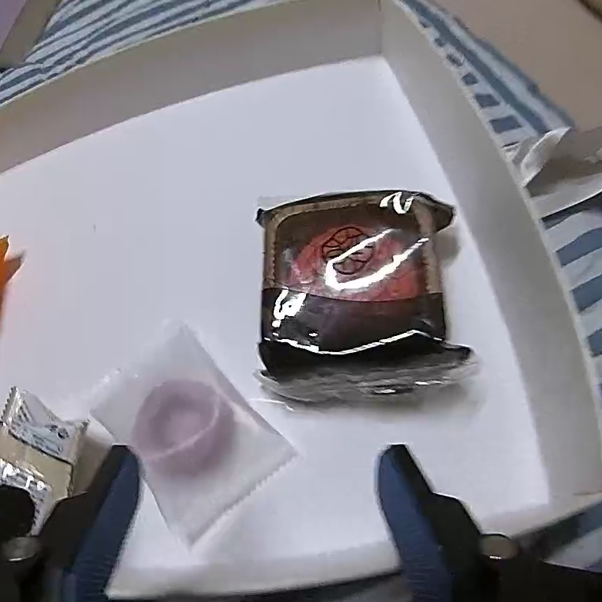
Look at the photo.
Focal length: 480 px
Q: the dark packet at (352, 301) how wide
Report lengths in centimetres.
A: 6.4 cm.
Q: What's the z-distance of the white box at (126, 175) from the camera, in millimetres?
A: 253 mm.
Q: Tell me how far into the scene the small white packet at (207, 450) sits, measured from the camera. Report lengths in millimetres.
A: 181 mm.
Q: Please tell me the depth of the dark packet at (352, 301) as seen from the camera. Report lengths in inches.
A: 6.4 in.
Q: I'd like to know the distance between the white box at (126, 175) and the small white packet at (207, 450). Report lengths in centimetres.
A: 16.2 cm.
